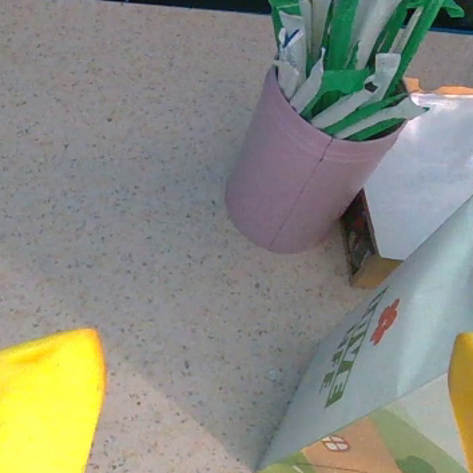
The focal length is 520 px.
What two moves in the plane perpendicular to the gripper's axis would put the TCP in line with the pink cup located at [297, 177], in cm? Right: 1.4 cm, down: 9.9 cm
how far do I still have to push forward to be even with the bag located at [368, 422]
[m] 0.077 m
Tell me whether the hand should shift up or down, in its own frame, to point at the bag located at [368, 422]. Down
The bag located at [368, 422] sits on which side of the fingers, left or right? Right
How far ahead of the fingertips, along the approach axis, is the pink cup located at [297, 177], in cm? 25.7 cm
